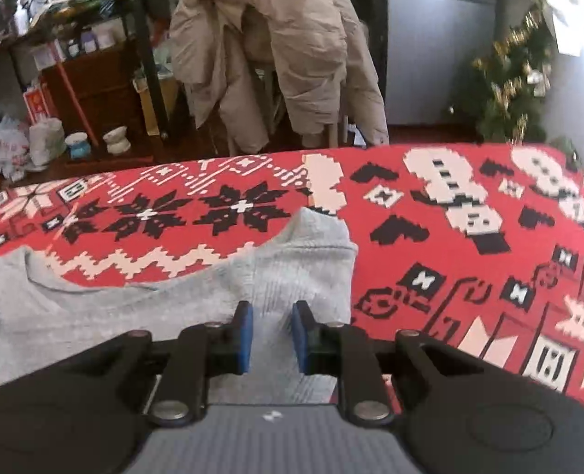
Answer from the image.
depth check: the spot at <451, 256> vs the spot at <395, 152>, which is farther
the spot at <395, 152>
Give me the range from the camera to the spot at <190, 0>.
~69.7 cm
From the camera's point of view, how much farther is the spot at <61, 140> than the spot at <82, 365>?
~140.2 cm
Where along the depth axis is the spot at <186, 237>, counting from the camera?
~24.5 cm
